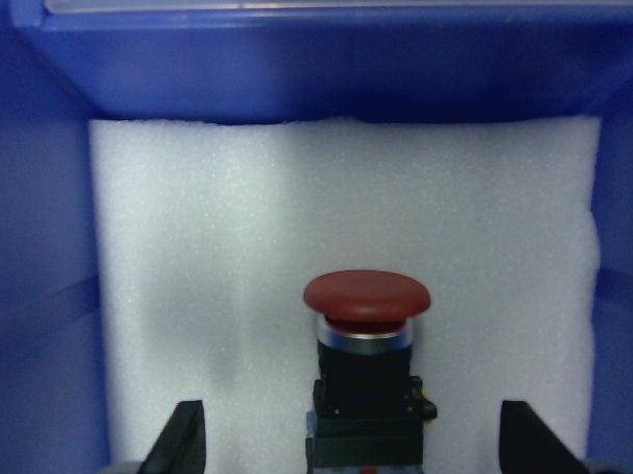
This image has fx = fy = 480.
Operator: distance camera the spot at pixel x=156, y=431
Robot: 17.3cm from the camera.
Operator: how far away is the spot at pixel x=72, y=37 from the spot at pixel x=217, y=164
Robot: I'd say 5.5cm.
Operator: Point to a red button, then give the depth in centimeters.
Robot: x=368, y=382, 14.3cm
